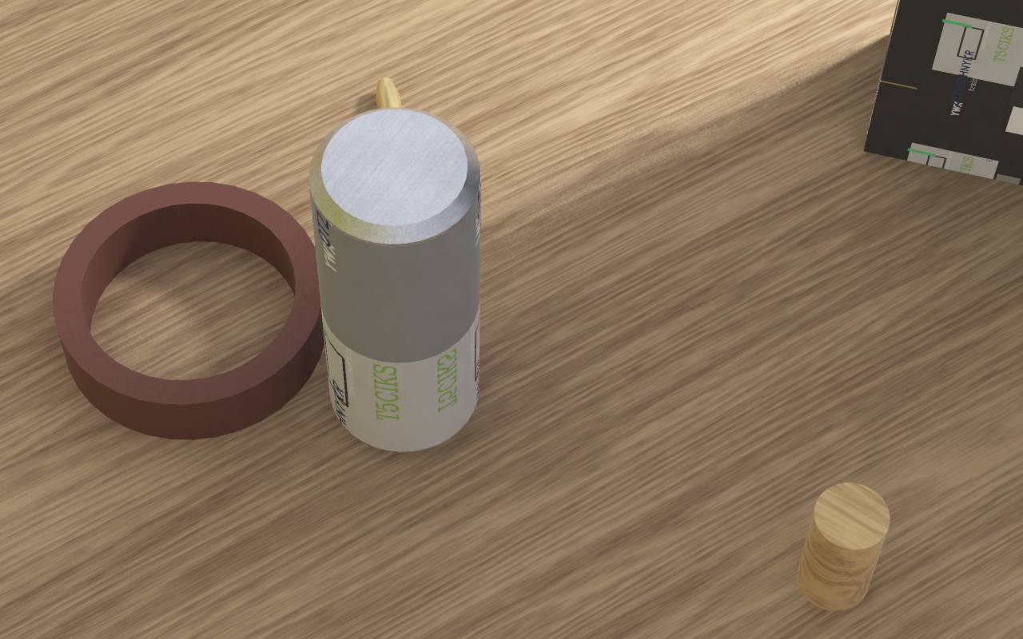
Query: Which is the more faraway one, the can at (399, 275) or pixel (814, 156)?
Result: pixel (814, 156)
Query: Which is the more faraway one, pixel (491, 175) or pixel (453, 180)?
Result: pixel (491, 175)
Query: Which is the more faraway one, the cylinder at (842, 546) or pixel (1003, 116)?
Result: pixel (1003, 116)
Query: Let me check the distance from the can at (399, 275) to pixel (861, 228). Roughly is fine.
Result: 23 cm
